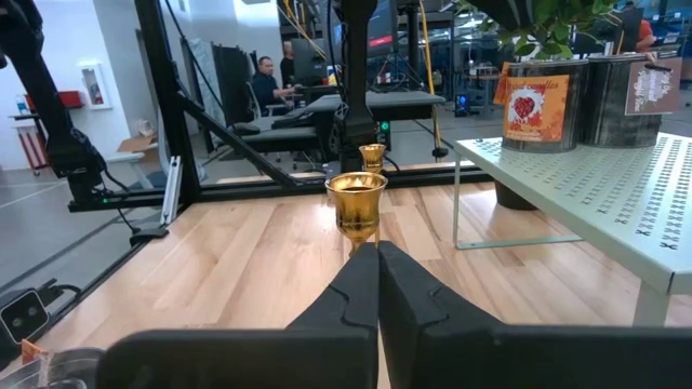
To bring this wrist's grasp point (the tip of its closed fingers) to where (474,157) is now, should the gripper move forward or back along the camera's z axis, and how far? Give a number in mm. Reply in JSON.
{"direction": "forward", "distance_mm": 283}

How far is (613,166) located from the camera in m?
0.307

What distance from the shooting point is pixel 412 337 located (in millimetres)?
68

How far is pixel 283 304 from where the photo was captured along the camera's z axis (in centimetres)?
40.6

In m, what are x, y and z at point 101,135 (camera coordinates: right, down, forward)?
(-3.249, -0.820, 4.663)

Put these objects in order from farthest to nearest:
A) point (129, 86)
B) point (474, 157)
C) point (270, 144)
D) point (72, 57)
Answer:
point (129, 86)
point (72, 57)
point (270, 144)
point (474, 157)

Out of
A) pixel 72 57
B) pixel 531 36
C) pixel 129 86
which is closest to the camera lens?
pixel 531 36

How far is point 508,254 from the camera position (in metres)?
0.469

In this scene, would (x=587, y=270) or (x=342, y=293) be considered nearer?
(x=342, y=293)

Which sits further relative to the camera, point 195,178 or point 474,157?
point 195,178

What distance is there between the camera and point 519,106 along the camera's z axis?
37.7 cm

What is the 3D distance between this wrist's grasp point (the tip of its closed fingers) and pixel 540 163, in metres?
0.289

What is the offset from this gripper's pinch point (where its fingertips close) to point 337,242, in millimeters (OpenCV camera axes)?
(-20, 51, 431)

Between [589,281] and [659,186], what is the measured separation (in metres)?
0.186

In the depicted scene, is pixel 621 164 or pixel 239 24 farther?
pixel 239 24

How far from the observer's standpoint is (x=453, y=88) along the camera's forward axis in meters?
5.395

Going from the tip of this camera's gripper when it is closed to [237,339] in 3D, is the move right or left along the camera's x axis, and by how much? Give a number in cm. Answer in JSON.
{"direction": "left", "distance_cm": 2.1}

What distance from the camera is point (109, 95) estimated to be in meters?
4.527

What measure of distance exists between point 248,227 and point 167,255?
0.136m

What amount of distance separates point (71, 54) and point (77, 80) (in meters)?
0.301

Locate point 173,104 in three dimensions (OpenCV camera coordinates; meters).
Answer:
(-0.341, -0.185, 0.699)

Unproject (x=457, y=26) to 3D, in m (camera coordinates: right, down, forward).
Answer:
(1.690, -2.533, 5.197)

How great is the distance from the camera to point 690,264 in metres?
0.159

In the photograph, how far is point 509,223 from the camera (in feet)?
1.826

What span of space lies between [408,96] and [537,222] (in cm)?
81.6

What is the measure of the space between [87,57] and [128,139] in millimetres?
1086

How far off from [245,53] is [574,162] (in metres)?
5.586
